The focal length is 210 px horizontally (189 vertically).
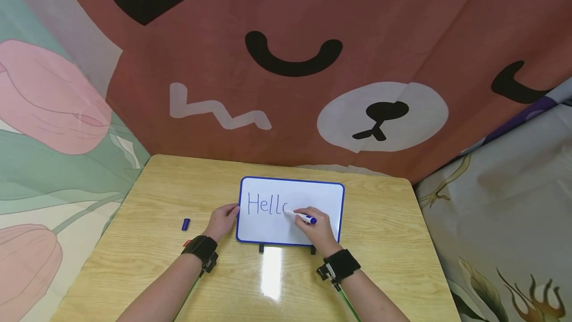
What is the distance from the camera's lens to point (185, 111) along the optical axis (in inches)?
23.37

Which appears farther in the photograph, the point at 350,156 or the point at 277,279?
the point at 277,279

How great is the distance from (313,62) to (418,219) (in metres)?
0.667

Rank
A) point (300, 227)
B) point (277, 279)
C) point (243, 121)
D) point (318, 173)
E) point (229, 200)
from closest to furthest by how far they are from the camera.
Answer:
1. point (300, 227)
2. point (243, 121)
3. point (229, 200)
4. point (318, 173)
5. point (277, 279)

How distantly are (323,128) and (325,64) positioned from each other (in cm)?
21.4

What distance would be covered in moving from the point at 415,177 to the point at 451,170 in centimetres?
12.0

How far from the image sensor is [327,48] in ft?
1.324

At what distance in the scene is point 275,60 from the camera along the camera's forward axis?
1.405 feet

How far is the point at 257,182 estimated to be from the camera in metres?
0.603

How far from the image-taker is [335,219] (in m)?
0.614

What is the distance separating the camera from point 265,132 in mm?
625

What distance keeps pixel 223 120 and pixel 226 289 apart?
0.504 m

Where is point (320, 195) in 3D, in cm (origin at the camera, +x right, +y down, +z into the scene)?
(10.5, 10.9, 60.7)

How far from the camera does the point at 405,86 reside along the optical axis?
0.471 meters

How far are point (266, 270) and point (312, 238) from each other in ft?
7.106

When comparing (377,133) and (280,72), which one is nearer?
(280,72)

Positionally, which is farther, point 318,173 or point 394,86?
point 318,173

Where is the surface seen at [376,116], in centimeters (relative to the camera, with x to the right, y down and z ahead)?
(24.5, -13.3, 56.1)

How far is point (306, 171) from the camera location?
0.830m

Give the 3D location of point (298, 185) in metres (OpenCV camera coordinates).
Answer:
(0.041, 0.078, 0.607)

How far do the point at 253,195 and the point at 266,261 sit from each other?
2169mm

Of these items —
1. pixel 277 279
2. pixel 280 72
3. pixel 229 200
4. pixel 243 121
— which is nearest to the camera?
pixel 280 72

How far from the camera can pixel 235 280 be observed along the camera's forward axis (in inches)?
22.35
